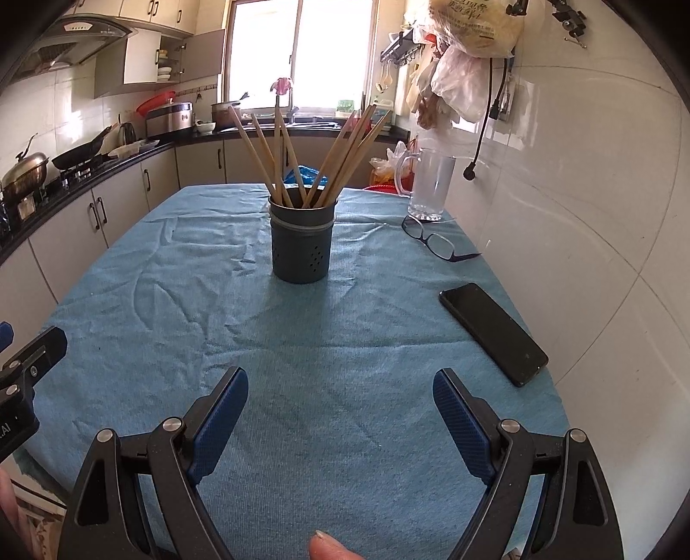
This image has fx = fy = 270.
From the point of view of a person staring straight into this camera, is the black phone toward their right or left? Left
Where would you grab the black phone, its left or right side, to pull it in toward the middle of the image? Left
